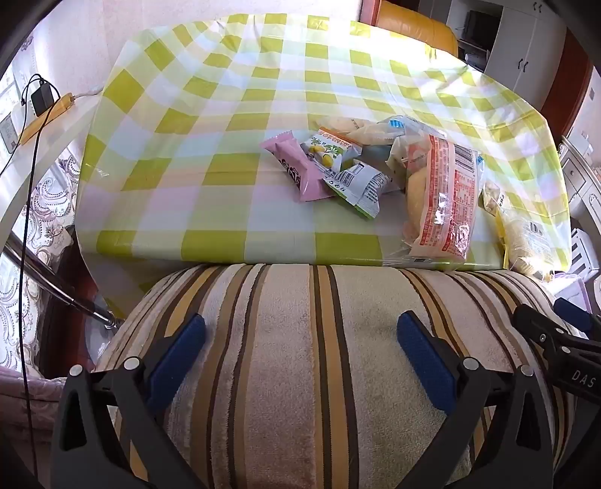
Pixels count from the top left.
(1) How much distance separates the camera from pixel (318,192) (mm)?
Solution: 206
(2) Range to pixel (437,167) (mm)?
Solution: 147
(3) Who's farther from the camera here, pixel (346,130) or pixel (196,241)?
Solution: pixel (346,130)
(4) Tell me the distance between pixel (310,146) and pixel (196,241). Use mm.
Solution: 144
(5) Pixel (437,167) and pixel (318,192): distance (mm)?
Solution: 107
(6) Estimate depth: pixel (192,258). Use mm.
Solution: 180
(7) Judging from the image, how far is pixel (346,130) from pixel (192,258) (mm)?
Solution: 235
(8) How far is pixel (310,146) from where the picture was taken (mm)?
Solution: 219
